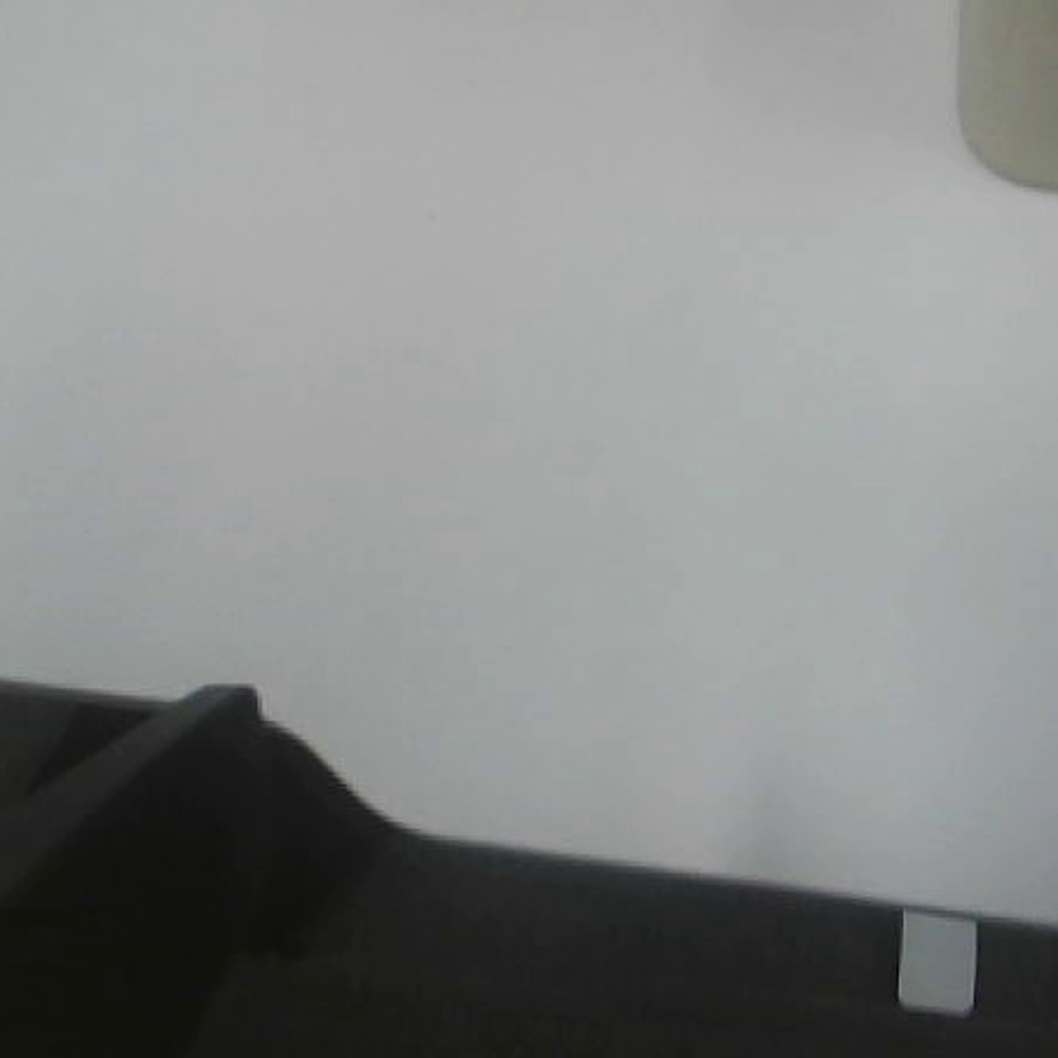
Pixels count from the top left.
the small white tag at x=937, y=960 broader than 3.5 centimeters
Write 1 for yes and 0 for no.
0
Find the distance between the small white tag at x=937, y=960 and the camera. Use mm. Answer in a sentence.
Along the camera's viewing axis, the small white tag at x=937, y=960 is 298 millimeters out.
